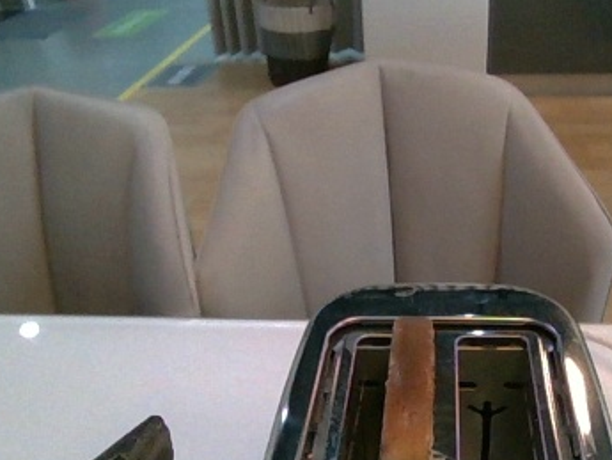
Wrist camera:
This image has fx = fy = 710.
Which is further into the scene, the point at (156, 430) or the point at (298, 183)? The point at (298, 183)
The point at (156, 430) from the point at (421, 430), distance, in centimeters? 21.7 cm
Estimate depth: the point at (78, 196). I need it in centimeters. 89.1 cm
Depth to the point at (62, 208), please. I need it in centimeters. 90.5 cm
Tell me the distance from the camera to the point at (421, 430). I need it in centimeters. 29.4 cm
